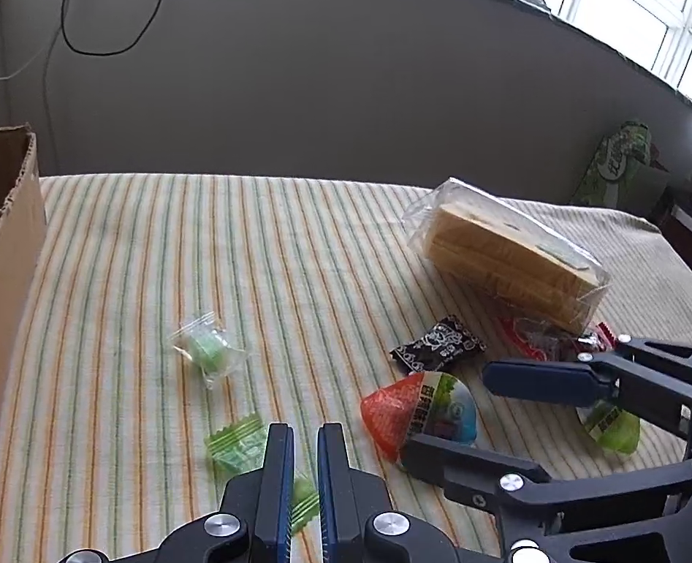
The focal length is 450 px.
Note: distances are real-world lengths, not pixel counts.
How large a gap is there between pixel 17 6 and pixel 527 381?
28.58 inches

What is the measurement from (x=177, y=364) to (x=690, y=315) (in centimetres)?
43.2

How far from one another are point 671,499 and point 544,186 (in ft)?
3.013

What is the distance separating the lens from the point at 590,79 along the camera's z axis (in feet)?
2.439

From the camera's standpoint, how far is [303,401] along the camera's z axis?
0.184m

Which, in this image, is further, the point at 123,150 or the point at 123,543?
the point at 123,150

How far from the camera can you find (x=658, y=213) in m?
0.895

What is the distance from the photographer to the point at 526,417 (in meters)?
0.206

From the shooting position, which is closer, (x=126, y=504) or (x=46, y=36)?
(x=126, y=504)

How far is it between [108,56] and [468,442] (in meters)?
0.646

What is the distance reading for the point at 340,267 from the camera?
0.256 m

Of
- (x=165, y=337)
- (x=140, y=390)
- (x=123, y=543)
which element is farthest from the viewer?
(x=165, y=337)

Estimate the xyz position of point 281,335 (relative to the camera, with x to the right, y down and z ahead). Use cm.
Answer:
(-3.0, 2.5, 20.8)

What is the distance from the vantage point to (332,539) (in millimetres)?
77

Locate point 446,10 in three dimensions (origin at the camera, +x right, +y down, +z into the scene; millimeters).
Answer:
(168, -431, 610)

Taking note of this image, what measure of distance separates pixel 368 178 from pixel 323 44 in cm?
25.2

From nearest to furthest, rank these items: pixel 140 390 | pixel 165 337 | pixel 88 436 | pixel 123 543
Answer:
pixel 123 543, pixel 88 436, pixel 140 390, pixel 165 337

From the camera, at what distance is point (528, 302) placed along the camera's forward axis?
0.221 m

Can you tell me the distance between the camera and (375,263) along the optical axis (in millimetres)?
266

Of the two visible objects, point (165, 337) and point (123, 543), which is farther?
point (165, 337)

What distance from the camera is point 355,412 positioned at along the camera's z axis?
186mm

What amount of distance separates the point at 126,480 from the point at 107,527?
0.79 inches

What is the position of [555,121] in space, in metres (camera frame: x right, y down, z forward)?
(0.423, -0.326, 0.793)
